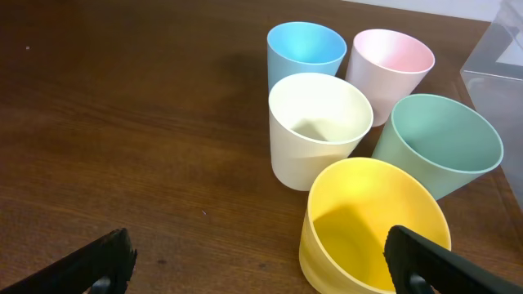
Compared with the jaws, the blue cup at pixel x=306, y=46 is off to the right.
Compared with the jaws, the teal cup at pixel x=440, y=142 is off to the right.
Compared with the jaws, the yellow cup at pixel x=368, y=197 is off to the right.
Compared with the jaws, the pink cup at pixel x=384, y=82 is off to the right.
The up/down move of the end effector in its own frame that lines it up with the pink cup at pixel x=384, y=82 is two centimetres up.
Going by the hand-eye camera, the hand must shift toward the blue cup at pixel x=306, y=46 up.
